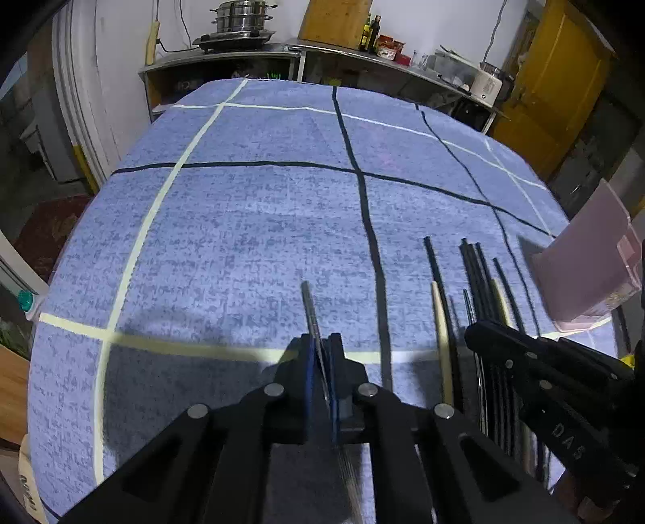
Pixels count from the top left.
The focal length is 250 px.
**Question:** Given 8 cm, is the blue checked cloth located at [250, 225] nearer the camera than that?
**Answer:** no

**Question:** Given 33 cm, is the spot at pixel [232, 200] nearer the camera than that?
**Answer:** yes

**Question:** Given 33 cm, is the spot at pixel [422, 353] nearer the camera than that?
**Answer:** yes

